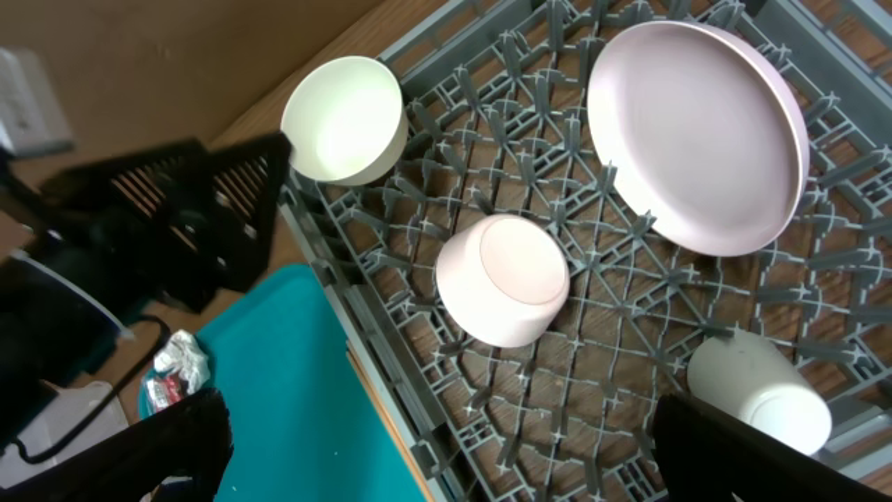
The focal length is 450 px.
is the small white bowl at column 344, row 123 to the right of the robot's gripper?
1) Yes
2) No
2)
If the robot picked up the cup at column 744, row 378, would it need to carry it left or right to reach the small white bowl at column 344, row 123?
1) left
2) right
1)
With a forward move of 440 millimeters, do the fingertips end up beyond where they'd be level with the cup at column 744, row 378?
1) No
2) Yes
2)
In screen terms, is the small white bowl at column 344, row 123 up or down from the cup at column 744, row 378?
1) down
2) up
2)
